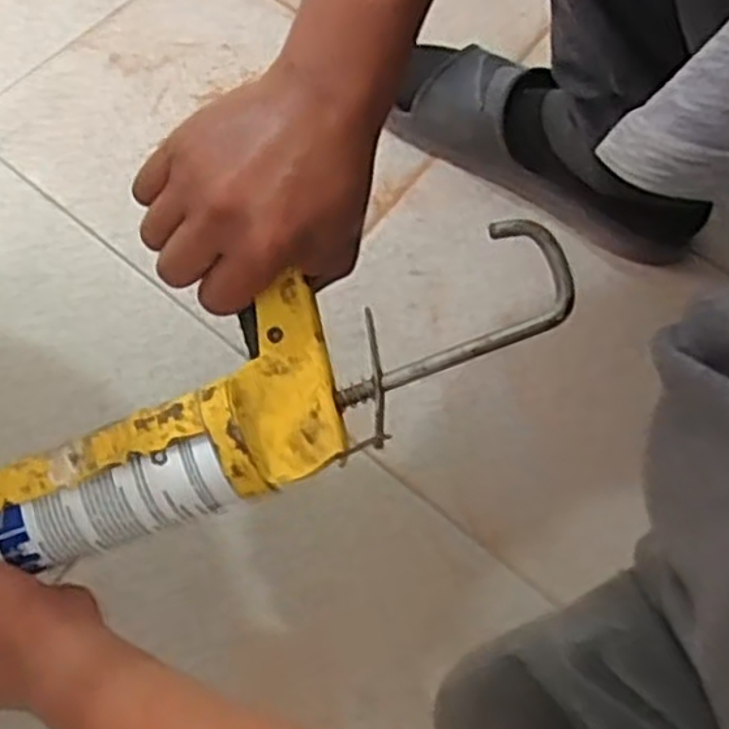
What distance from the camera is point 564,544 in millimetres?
585

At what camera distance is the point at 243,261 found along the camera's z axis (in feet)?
1.19

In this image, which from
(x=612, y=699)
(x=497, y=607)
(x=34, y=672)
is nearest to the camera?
(x=34, y=672)

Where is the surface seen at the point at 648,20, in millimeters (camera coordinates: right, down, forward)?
(176, -219, 551)

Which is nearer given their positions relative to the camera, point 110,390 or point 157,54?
point 110,390

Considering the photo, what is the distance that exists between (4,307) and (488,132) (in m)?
0.38

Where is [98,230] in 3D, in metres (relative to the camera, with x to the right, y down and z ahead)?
(-0.195, -0.097, 0.594)

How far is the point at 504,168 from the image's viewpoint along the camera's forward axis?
0.67 m

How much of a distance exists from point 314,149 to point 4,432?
29.3cm

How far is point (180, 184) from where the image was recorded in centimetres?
36.2

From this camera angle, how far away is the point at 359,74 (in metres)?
0.37

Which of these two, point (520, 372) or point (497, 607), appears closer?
point (497, 607)

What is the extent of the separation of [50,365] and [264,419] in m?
0.23

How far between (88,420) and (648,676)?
1.095 ft

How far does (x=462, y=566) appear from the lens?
56.5 cm

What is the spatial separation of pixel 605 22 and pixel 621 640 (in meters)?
0.36

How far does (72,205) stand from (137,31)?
0.646 ft

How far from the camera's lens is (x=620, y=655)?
513 millimetres

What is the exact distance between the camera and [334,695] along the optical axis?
521mm

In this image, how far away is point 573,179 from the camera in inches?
25.99

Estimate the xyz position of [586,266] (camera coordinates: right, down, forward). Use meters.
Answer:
(0.159, -0.078, 0.680)

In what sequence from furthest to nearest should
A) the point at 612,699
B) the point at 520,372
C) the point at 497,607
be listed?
1. the point at 520,372
2. the point at 497,607
3. the point at 612,699
